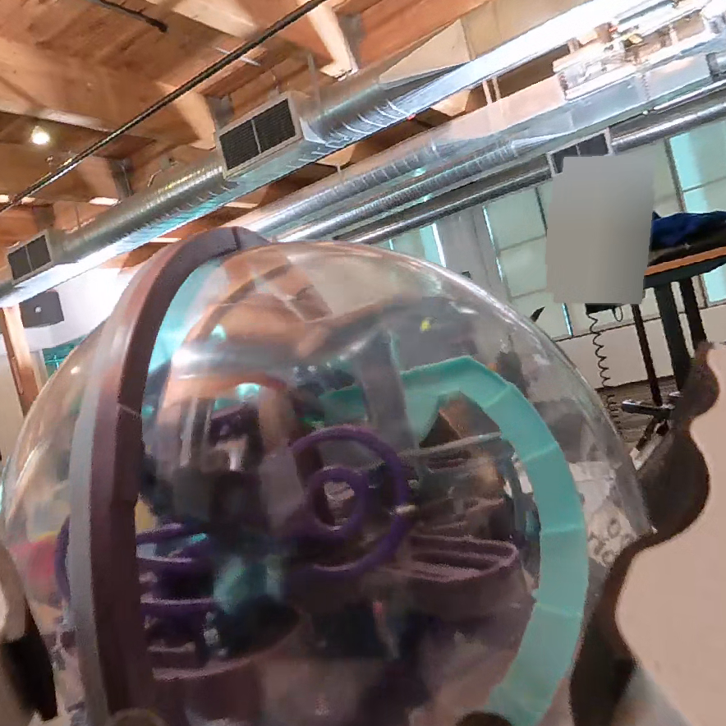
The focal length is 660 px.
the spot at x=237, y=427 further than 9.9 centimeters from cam Yes.
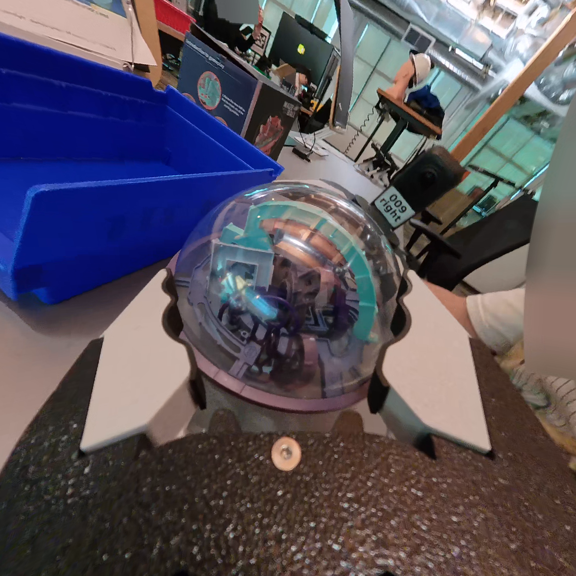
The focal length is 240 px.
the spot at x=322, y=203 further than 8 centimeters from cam Yes.
